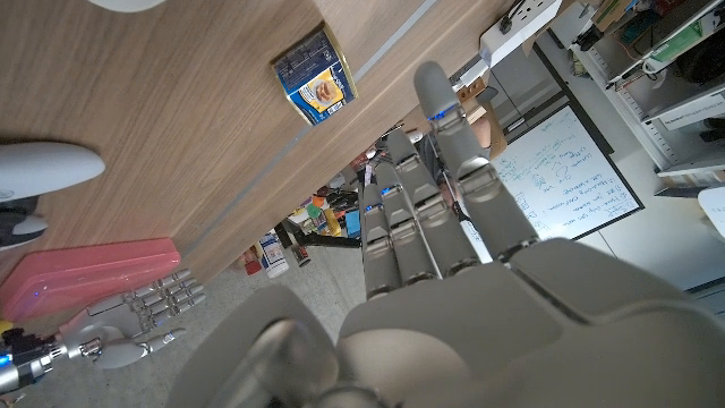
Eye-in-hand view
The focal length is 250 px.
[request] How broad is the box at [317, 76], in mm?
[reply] 79 millimetres
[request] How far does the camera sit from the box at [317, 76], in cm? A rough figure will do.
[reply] 30 centimetres
